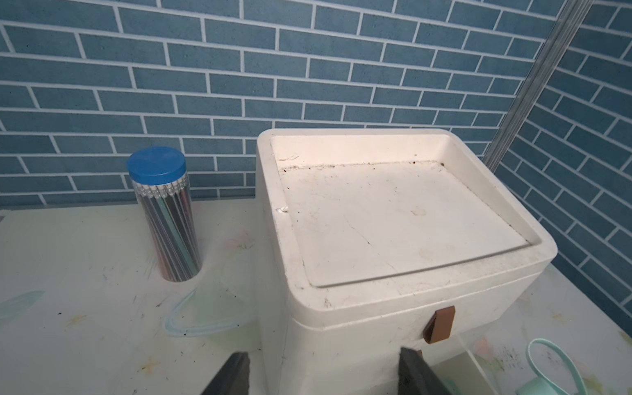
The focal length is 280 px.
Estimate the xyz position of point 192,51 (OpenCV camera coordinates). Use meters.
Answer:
(-0.211, -0.235, 0.479)

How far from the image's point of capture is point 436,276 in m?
0.216

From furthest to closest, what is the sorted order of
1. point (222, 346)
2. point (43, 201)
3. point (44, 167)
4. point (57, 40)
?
point (43, 201) → point (44, 167) → point (57, 40) → point (222, 346)

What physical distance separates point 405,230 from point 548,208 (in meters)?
0.626

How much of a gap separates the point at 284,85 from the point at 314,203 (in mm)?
350

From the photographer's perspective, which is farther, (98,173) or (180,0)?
(98,173)

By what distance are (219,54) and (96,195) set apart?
0.384 m

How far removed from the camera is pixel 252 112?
0.566m

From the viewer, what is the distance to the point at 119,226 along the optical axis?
53.5cm

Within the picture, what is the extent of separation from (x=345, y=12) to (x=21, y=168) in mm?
658

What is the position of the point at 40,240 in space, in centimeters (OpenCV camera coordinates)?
(-47.9, 6.9, 49.1)

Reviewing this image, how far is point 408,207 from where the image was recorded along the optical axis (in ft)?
0.965

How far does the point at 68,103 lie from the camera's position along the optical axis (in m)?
0.484

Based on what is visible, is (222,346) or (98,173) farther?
(98,173)

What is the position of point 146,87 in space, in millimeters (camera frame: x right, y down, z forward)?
(-299, -182, 496)

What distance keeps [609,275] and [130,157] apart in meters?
0.896

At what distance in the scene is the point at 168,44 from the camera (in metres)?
0.466

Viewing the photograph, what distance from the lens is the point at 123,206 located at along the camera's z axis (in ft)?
1.886

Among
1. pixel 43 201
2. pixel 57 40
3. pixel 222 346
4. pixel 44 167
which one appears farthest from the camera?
pixel 43 201

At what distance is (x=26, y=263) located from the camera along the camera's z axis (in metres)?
0.456

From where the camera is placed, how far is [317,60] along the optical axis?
535mm

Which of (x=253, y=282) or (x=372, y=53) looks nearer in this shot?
(x=253, y=282)

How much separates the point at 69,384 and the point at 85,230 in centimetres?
26.7
